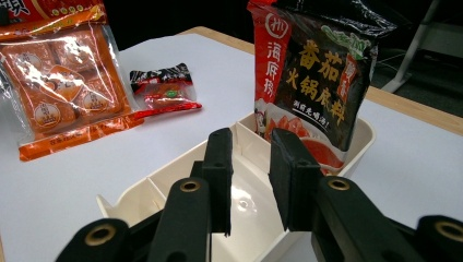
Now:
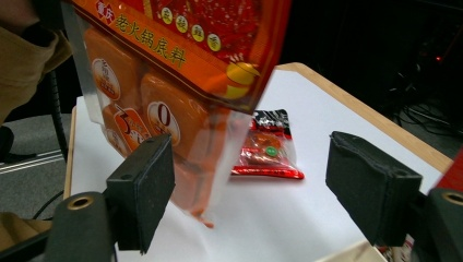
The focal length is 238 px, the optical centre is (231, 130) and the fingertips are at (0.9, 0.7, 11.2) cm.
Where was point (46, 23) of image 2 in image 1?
out of view
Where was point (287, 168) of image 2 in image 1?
[186, 102]
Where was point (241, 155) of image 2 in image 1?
[145, 101]
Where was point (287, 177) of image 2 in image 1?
[187, 109]
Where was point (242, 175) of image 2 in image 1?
[149, 116]
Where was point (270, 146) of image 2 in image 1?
[170, 90]
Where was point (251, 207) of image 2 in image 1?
[161, 138]
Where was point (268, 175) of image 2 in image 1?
[170, 111]
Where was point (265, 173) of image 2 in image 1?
[168, 110]
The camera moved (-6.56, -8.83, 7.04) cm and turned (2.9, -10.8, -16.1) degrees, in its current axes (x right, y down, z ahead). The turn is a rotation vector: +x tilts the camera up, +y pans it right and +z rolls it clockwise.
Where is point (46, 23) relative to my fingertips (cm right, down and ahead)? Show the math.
In image 1: out of view, so can't triangulate
Depth by eye ≈ 23.7 cm
Right of the camera ≈ -18.6 cm
Down from the camera ≈ -10.8 cm
From the fingertips = (right, down, depth) - fingertips = (-18.6, -10.8, 23.7) - (0.9, 0.7, 11.2) = (-19.5, -11.5, 12.5) cm
Between the fingers? no
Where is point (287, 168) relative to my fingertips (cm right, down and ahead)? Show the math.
In image 1: (186, 102)
Lens distortion: small
With the camera's turn undone = (186, 102) rotated by (-2.9, 10.8, 16.1) degrees = (239, 109)
Parallax in y = 109 - 168 = -59 px
Pixels from centre = 109 - 130 = -21 px
Depth = (focal length × move down - pixels from centre × move ahead) / parallax = (238 × (-8.83) - (-21) × 7.04) / (-59) = (-2101.54 - (-147.84)) / (-59) = -1953.7 / (-59) = 33.1 cm
Right of the camera = (x - centre x) × depth / focal length = (287 - 231) × 33.1 / 238 = 7.8 cm
Down from the camera = (y - centre y) × depth / focal length = (168 - 130) × 33.1 / 238 = 5.3 cm
From the fingertips = (right, down, depth) - fingertips = (7.8, 5.3, 33.1) - (0.9, 0.7, 11.2) = (6.9, 4.6, 21.9) cm
Between the fingers? no
